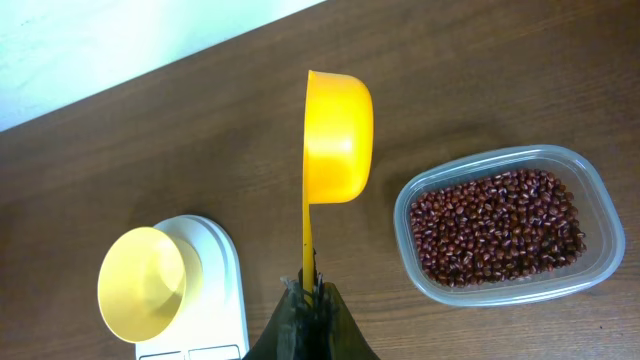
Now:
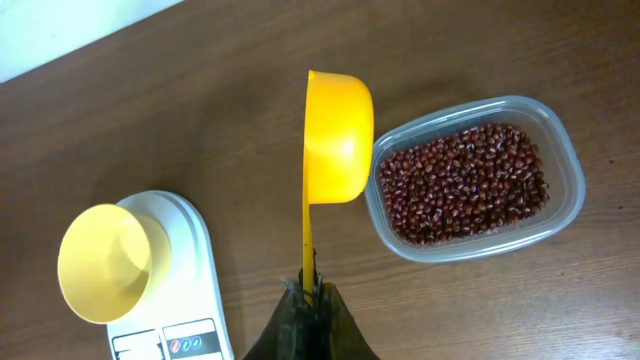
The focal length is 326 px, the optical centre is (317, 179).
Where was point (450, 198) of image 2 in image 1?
[481, 241]
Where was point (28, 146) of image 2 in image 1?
[78, 166]
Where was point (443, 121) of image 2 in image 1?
[476, 166]
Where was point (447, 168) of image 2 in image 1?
[478, 211]
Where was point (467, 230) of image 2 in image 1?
[498, 275]
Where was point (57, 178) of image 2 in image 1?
[101, 197]
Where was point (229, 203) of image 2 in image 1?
[260, 231]
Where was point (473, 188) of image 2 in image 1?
[505, 233]
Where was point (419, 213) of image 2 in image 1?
[449, 254]
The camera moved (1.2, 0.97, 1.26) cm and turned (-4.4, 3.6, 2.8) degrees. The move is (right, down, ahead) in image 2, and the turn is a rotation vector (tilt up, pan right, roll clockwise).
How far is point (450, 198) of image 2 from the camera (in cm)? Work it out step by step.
Same point in image 1: (481, 241)
Lens distortion: small
Without the rotation = (481, 241) rotated by (4.4, -3.6, -2.8) degrees = (457, 207)
Shift in y = 207 − 198 = 9 px, too small to triangulate
Depth ≈ 28.9 cm
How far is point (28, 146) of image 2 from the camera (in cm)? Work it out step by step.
Same point in image 1: (78, 166)
Lens distortion: small
Without the rotation = (78, 166) rotated by (4.4, -3.6, -2.8) degrees = (43, 152)
Shift in x = 43 − 28 = 15 px
Pixels from centre = 43 − 317 = -274 px
Depth = (focal length × move right − pixels from centre × move ahead) / shift = (326 × 1.2 − (-274) × 1.26) / 15 = (391.2 − (-345.24)) / 15 = 736.44 / 15 = 49.1 cm
